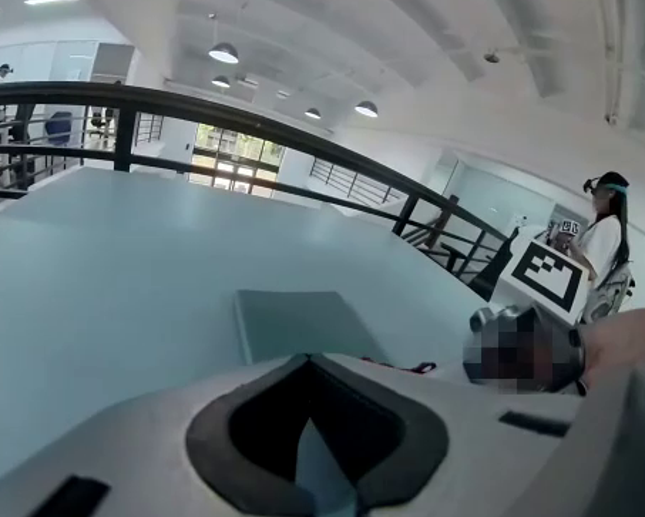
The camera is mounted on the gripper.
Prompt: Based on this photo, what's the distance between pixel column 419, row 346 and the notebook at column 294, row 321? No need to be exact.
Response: 7 inches

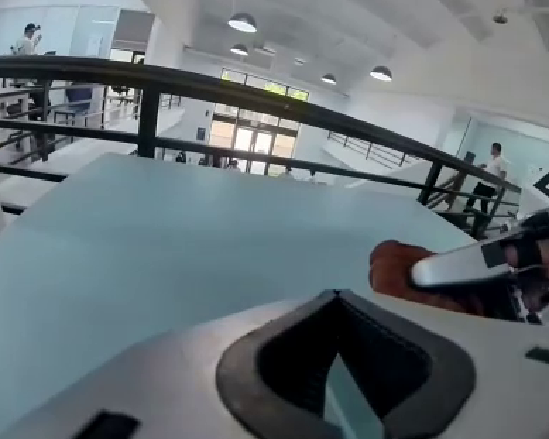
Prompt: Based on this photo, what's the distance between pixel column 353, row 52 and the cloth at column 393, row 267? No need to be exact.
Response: 250 inches

